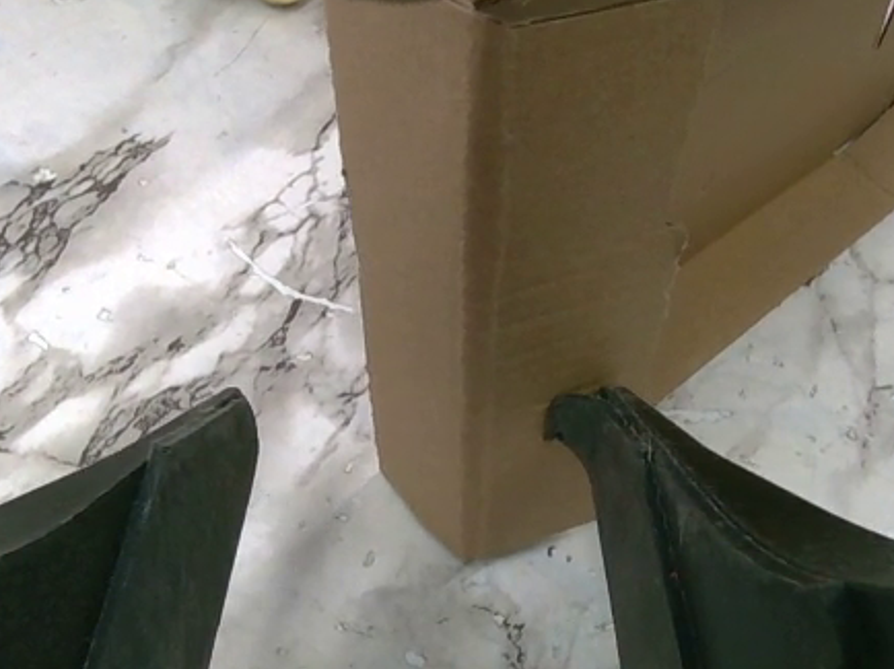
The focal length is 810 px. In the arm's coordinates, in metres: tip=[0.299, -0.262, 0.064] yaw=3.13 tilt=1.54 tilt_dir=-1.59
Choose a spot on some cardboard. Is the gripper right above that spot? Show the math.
Cardboard: at (649, 38)
Going straight down, the gripper lands at: (419, 405)
Error right in the picture ≈ 0.026 m
Error up in the picture ≈ 0.011 m
Picture right, in the arm's axes = (cos(yaw), sin(yaw)) = (cos(3.13), sin(3.13)) = (-1.000, 0.012)
Picture up, in the arm's axes = (-sin(yaw), cos(yaw)) = (-0.012, -1.000)
Move = error right × picture right + error up × picture up = 0.026 × (-1.000, 0.012) + 0.011 × (-0.012, -1.000) = (-0.026, -0.011) m
Goal = tip + move = (0.299, -0.262) + (-0.026, -0.011) = (0.273, -0.273) m
Length of the move = √((-0.026)² + (-0.011)²) = 0.028 m
Lined up (within 0.02 m)? 0.028 ≥ 0.02, so no
